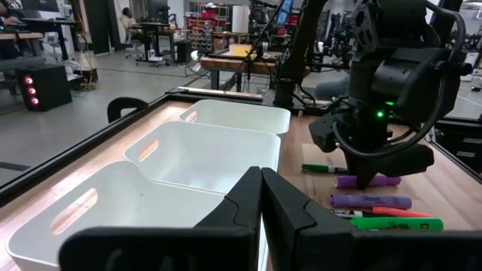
alignment move for the green marker at 365,223? (Unit: mm) Just the number. Positive means right and up.
(148, -156)
Estimate the sideways and vertical offset of the purple marker at 340,200 from the gripper's line of sight. (Unit: mm) Just the number. Use signs: + is right and up.
(132, -151)
How far to go forward till I'm level with the green marker at 365,223? (Unit: mm) Just the number.
160
I need to know whether the red marker at 379,210 is less than 700 millimeters from the hand's fingertips. True or false?
true
Question for the scene: gripper goes 100 millimeters ahead in its facing direction — is the purple marker at 340,200 still beyond it? True or false?
true
